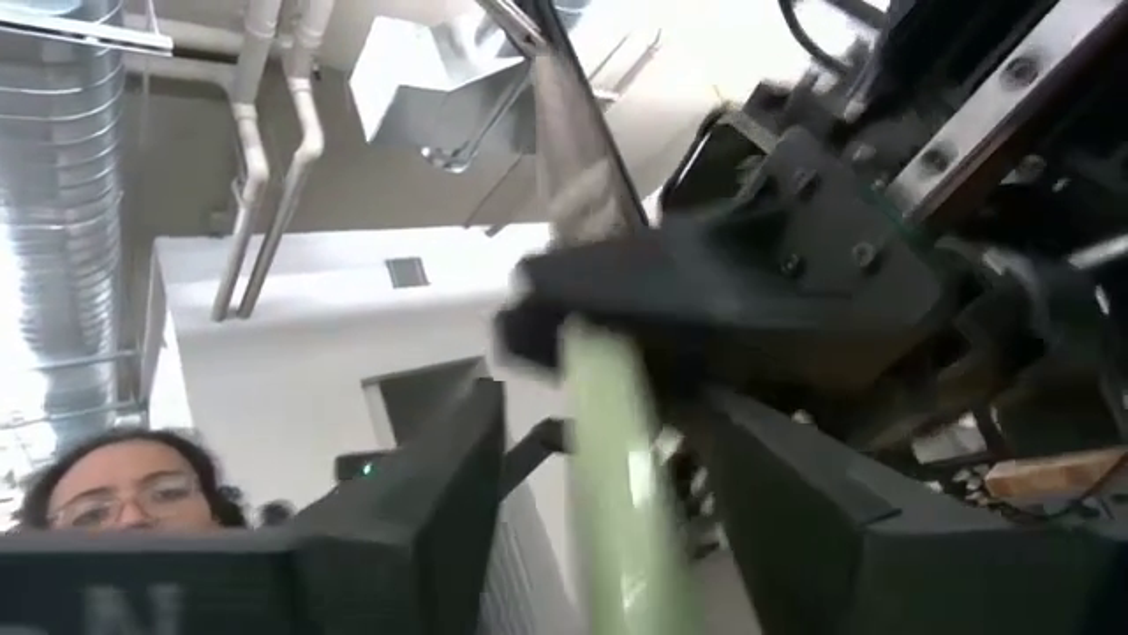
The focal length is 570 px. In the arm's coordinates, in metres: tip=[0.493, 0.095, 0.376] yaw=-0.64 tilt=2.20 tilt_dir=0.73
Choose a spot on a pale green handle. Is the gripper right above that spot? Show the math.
Pale green handle: pixel (615, 477)
Spot straight below the gripper: (614, 408)
Offset right in the picture ≈ -0.005 m
Offset up in the picture ≈ -0.014 m
Picture right, in the arm's axes = (cos(yaw), sin(yaw)) = (cos(-0.64), sin(-0.64)) = (0.802, -0.597)
Picture up, in the arm's axes = (-sin(yaw), cos(yaw)) = (0.597, 0.802)
Move = offset right × picture right + offset up × picture up = -0.005 × (0.802, -0.597) + (-0.014) × (0.597, 0.802) = (-0.012, -0.008) m
New position = tip + move = (0.493, 0.095) + (-0.012, -0.008) = (0.481, 0.087) m
Length of the move = √((-0.012)² + (-0.008)²) = 0.014 m
Lined up (within 0.02 m)? 0.014 < 0.02, so yes
